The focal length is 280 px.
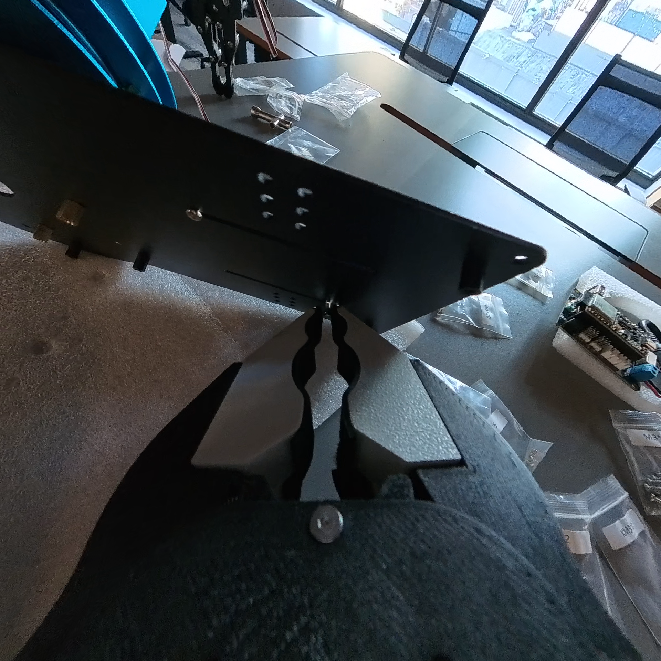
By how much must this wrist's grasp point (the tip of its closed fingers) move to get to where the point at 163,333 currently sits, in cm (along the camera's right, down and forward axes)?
(-9.7, 1.5, 1.0)

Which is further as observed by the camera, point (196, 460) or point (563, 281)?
point (563, 281)

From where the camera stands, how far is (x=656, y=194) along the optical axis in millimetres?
1984

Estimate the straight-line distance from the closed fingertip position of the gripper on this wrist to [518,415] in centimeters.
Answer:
14.7

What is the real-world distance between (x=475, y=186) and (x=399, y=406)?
0.35 m

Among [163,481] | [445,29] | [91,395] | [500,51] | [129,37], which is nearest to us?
[163,481]

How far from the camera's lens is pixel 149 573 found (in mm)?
44

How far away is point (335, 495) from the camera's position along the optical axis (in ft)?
0.46

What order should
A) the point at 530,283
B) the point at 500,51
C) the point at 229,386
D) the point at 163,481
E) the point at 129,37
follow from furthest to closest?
the point at 500,51 > the point at 530,283 > the point at 129,37 > the point at 229,386 > the point at 163,481

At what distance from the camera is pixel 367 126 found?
0.35 metres

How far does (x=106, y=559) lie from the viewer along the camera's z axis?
0.05m

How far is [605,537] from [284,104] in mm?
468

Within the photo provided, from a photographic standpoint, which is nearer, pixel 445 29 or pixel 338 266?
pixel 338 266

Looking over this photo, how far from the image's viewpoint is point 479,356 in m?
0.20

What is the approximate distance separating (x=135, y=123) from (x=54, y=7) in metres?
0.09

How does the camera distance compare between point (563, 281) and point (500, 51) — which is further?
point (500, 51)

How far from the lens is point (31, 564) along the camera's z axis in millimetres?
107

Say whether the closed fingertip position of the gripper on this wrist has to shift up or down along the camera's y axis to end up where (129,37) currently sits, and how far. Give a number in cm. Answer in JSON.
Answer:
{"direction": "up", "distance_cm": 10.6}

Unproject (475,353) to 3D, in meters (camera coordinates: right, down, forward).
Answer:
(0.106, 0.017, 0.203)

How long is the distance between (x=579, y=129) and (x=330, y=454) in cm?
236.4

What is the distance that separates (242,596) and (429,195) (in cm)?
33.8

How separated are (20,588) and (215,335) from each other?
123 millimetres

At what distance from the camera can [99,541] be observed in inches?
2.02

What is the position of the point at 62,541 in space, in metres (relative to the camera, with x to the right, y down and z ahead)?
(-0.108, 0.085, 0.112)

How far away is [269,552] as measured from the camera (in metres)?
0.05

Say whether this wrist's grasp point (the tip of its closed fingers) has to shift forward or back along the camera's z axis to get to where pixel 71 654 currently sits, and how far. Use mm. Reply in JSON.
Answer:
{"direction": "back", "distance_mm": 116}

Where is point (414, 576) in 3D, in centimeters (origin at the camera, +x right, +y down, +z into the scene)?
(1.3, 3.9, 4.4)
